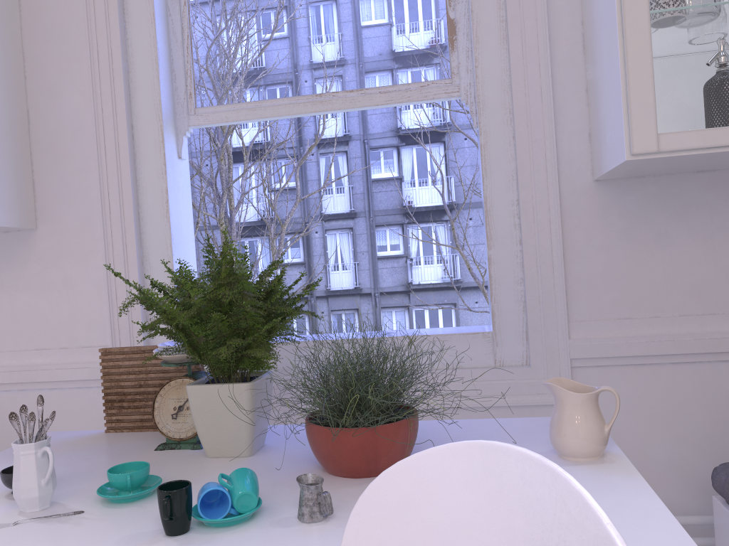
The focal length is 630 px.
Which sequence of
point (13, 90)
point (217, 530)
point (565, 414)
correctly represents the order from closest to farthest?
point (217, 530)
point (565, 414)
point (13, 90)

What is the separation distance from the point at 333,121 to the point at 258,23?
10.6 feet

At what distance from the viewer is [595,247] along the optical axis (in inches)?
72.4

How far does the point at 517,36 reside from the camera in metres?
1.86

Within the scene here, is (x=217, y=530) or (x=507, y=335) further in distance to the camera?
(x=507, y=335)

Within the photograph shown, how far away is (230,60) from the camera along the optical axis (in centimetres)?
216

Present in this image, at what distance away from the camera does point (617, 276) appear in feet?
6.01

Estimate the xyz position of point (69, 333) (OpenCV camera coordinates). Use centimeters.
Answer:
(-99, 20, 212)

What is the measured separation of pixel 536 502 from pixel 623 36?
1212 millimetres

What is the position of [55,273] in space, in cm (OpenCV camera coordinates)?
(-104, 0, 212)

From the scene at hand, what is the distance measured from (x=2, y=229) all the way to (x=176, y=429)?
3.33 ft

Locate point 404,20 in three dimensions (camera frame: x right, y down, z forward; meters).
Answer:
(0.13, -0.82, 2.06)

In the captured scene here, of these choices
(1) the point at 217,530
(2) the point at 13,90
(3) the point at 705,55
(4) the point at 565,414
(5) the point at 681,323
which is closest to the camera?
(1) the point at 217,530

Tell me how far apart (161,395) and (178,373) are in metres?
0.14

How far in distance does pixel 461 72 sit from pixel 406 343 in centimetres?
88

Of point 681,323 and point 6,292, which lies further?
point 6,292

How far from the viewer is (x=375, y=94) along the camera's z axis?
2064 millimetres

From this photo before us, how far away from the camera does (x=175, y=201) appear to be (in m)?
2.14

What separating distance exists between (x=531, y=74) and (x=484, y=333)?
0.78 meters

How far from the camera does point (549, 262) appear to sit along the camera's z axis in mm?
1857

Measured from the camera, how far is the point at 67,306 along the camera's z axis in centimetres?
212

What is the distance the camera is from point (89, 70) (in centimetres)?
206
